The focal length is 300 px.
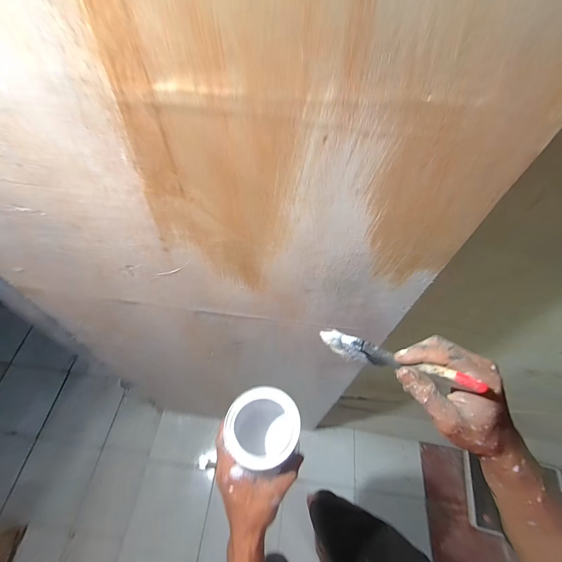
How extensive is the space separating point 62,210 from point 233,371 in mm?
550

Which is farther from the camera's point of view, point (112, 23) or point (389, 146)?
point (389, 146)

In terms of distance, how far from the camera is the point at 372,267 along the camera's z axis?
41.3 centimetres

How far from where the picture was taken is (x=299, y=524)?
1.14m

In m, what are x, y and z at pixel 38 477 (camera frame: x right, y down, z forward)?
(-1.028, 0.834, 1.245)

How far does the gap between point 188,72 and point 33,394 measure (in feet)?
5.75

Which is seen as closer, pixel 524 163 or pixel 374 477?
pixel 524 163

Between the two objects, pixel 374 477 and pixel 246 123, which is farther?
pixel 374 477

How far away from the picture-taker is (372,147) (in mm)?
279

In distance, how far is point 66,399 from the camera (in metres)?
1.42

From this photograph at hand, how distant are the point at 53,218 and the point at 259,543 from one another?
1.665 ft

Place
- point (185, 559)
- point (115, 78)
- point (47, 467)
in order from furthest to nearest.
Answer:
1. point (47, 467)
2. point (185, 559)
3. point (115, 78)

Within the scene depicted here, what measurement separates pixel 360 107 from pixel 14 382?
6.108 ft

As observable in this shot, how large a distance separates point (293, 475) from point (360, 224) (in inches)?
13.69

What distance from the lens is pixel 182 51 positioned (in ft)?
0.76

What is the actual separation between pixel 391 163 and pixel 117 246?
36.8cm

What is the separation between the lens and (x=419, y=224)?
34.7cm

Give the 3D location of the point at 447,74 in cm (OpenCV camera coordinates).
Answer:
(12.2, -15.1, 23.0)

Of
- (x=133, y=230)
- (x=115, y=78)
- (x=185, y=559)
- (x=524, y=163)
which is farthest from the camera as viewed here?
(x=185, y=559)

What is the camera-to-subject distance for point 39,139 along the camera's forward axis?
0.989 ft

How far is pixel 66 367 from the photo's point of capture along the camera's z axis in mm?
1498

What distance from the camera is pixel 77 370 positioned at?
4.941 feet

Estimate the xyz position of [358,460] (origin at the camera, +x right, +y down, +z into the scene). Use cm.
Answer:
(33.9, 79.0, 128.9)
